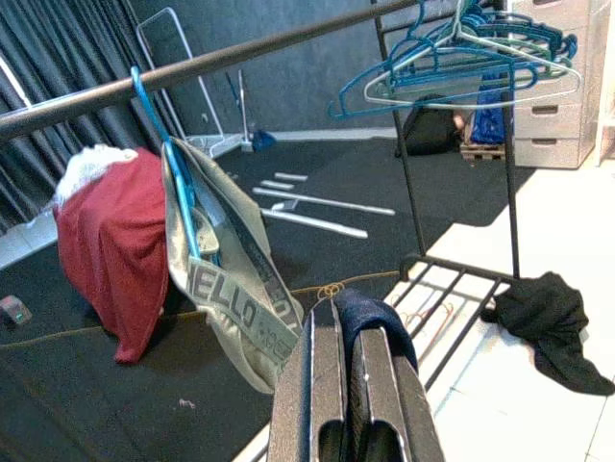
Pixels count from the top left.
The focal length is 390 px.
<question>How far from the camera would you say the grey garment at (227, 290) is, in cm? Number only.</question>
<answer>30.9</answer>
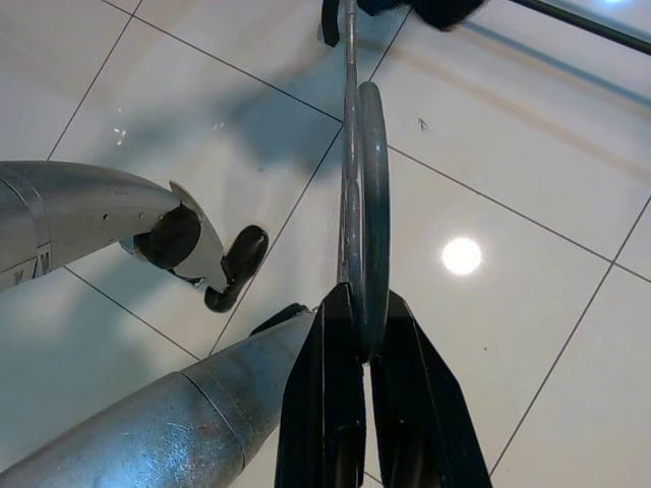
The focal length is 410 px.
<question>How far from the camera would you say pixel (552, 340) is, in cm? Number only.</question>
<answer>71.2</answer>
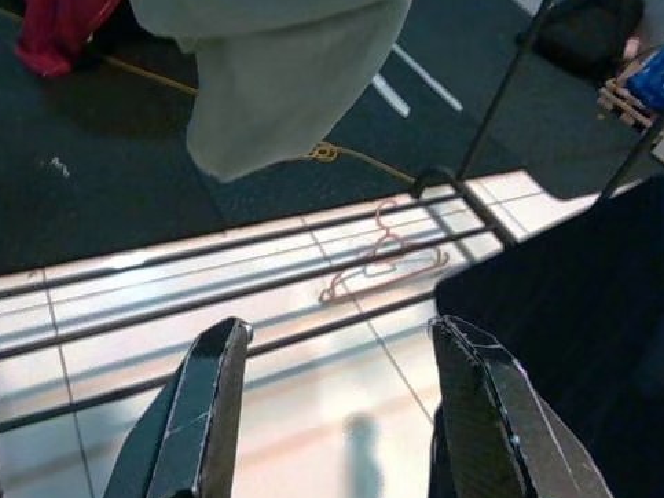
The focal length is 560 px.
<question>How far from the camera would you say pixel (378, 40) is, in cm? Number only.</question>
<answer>34.9</answer>
